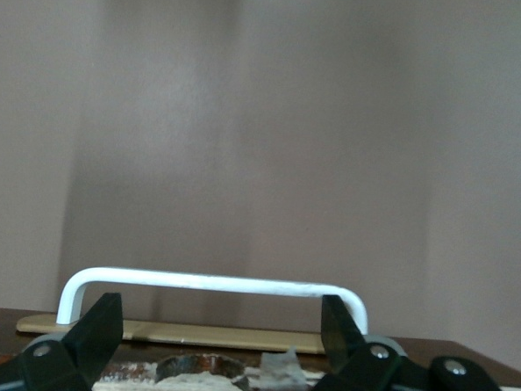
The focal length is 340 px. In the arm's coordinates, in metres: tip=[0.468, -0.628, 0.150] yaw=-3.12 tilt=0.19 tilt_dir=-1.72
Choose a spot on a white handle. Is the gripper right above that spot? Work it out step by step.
White handle: at (109, 274)
Going straight down, the gripper lands at: (227, 266)
Offset right in the image ≈ -0.063 m
Offset up in the image ≈ 0.015 m, after correcting for the viewing angle (in raw pixels, the point is below the landing spot)
Image right, in the arm's axes = (cos(yaw), sin(yaw)) = (cos(-3.12), sin(-3.12)) = (-1.000, -0.022)
Image up, in the arm's axes = (-sin(yaw), cos(yaw)) = (0.022, -1.000)
Move = offset right × image right + offset up × image up = -0.063 × (-1.000, -0.022) + 0.015 × (0.022, -1.000) = (0.063, -0.014) m
Goal = tip + move = (0.468, -0.628) + (0.063, -0.014) = (0.531, -0.642) m
Distance to move = √(0.063² + (-0.014)²) = 0.065 m
Lined up (within 0.02 m)? 0.065 ≥ 0.02, so no
